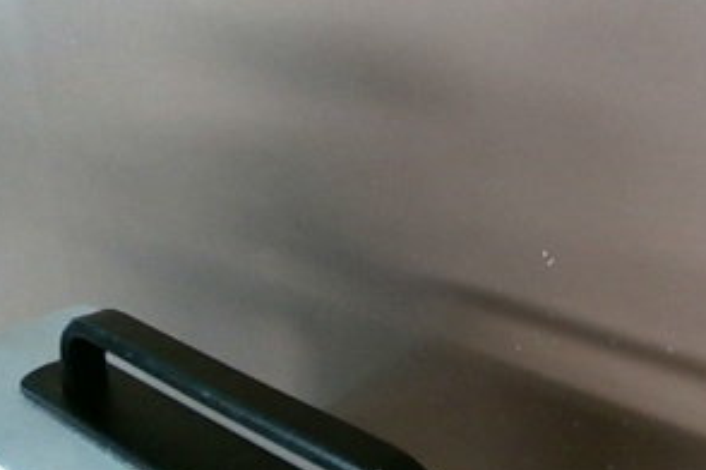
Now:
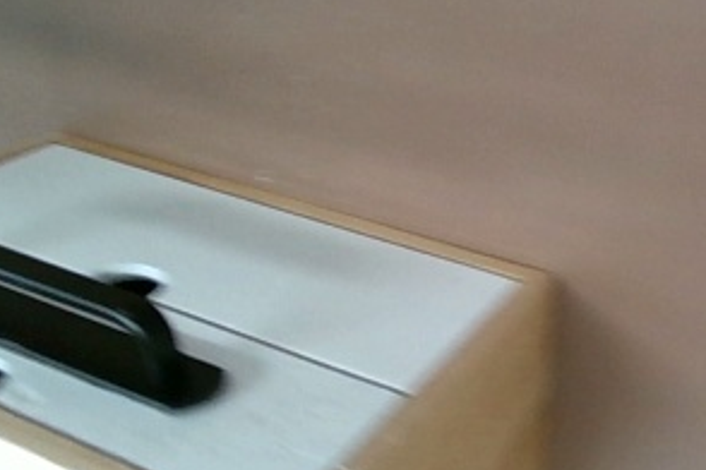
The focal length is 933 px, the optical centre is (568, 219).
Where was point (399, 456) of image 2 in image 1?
out of view
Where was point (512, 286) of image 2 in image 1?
out of view
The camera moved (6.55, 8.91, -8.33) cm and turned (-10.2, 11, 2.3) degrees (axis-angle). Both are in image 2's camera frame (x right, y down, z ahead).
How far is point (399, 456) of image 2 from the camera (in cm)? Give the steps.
Same point in image 1: out of view, so can't triangulate
Estimated depth: about 34.7 cm
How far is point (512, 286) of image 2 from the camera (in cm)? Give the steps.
Same point in image 1: out of view, so can't triangulate
Estimated depth: about 44.6 cm
